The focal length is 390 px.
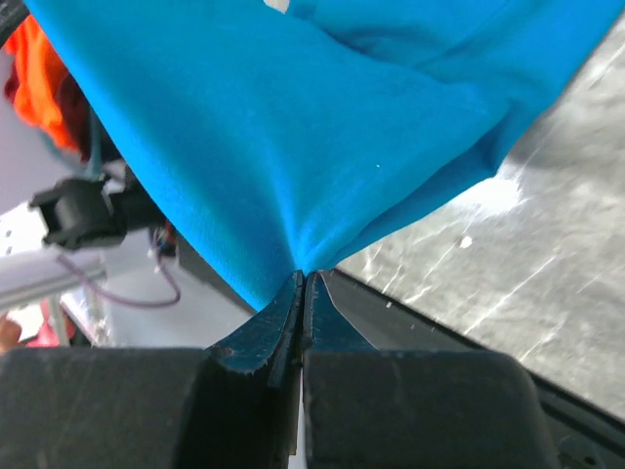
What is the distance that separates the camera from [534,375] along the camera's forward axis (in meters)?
0.269

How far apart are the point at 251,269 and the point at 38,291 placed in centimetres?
82.8

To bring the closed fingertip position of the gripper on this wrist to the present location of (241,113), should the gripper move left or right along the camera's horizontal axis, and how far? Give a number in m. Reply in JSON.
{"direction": "left", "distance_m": 0.032}

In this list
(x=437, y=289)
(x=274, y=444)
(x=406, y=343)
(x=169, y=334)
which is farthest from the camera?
(x=169, y=334)

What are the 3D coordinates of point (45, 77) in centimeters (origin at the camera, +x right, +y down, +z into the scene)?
(-33.0, -18.6, 45.6)

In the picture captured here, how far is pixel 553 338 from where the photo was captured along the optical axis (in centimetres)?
25.4

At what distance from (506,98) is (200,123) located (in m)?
0.173

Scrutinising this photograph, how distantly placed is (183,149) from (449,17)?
0.181 m

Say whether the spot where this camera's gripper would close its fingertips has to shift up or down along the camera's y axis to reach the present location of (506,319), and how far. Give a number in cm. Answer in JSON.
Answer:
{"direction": "down", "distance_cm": 4.3}

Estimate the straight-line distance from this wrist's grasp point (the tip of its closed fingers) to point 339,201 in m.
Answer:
0.035

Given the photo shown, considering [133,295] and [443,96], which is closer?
[443,96]

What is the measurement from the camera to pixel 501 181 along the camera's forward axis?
0.251m

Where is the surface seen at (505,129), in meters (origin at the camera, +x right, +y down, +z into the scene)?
(0.110, -0.061, 0.226)

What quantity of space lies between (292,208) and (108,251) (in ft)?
2.482

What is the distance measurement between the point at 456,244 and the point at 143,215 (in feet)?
1.403

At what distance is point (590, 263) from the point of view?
229mm

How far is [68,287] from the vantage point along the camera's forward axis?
81.8cm

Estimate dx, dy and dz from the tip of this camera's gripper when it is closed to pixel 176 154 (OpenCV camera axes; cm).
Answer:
(-5.5, -5.1, 1.1)

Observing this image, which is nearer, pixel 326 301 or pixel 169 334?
pixel 326 301

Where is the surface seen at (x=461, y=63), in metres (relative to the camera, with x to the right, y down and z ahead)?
(0.087, -0.105, 0.236)

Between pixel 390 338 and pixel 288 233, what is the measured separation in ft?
0.740

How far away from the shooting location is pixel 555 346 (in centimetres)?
25.5

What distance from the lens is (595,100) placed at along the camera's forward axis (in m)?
0.209

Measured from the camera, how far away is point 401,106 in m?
0.207

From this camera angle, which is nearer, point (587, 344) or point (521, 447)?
point (521, 447)

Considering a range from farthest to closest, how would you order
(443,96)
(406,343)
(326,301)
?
(406,343) > (443,96) > (326,301)

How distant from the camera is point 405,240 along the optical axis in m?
0.311
